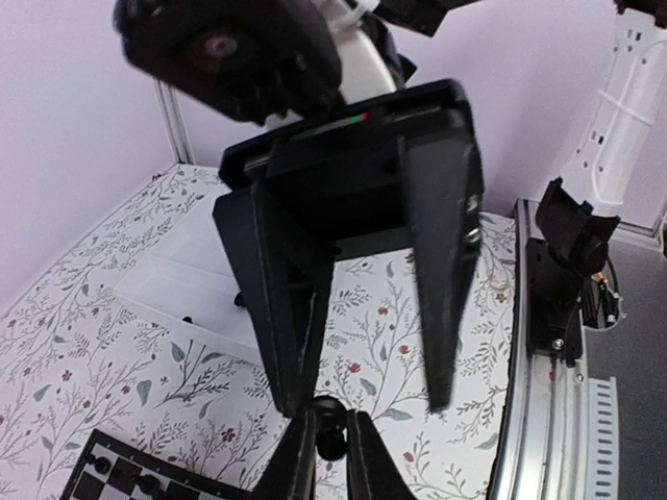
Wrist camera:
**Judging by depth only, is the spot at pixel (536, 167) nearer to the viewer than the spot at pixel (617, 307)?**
No.

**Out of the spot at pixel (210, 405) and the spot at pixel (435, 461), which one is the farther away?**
In terms of distance to the camera, between the spot at pixel (210, 405) and the spot at pixel (435, 461) the larger belongs to the spot at pixel (210, 405).

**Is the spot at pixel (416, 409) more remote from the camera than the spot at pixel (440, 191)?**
Yes.

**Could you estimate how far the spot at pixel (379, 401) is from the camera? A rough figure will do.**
In camera coordinates, the spot at pixel (379, 401) has a depth of 32 centimeters.

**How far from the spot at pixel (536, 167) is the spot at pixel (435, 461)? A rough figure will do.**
The distance from the spot at pixel (435, 461) to the spot at pixel (536, 167) is 48 centimeters.

